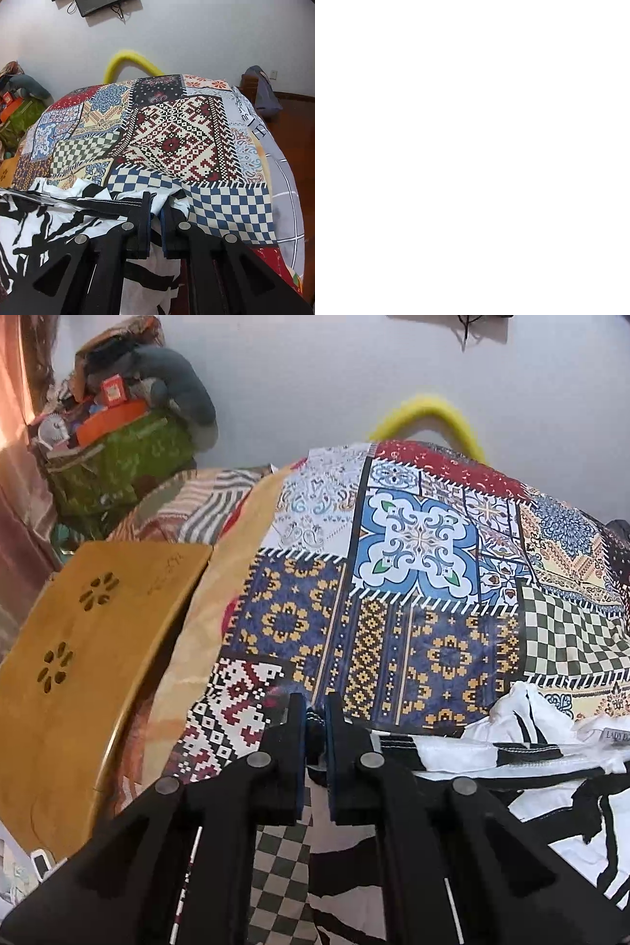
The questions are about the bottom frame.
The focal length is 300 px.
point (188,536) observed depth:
46 cm
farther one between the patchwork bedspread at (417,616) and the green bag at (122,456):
the green bag
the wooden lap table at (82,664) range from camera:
30 cm
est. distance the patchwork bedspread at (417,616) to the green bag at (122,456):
108 cm
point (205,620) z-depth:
30 cm
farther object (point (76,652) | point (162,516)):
point (162,516)
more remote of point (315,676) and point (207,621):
point (207,621)
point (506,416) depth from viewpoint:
70 cm
